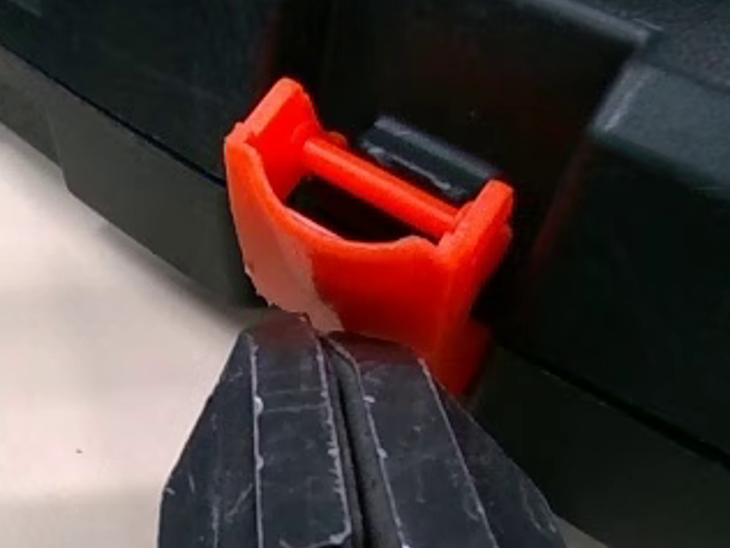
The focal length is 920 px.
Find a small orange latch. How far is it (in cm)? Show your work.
Pixel: (410, 287)
Edges: (227, 167), (478, 289)
Apparent size = sqrt((478 - 227)^2 + (289 - 167)^2) = 279 px
Physical size: about 2.9 cm
Distance = focal length * physical size / apparent size = 920 * 2.9 / 279 = 9.6 cm
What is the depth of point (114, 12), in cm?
11.3
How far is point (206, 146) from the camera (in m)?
0.114
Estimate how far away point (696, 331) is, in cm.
8.6
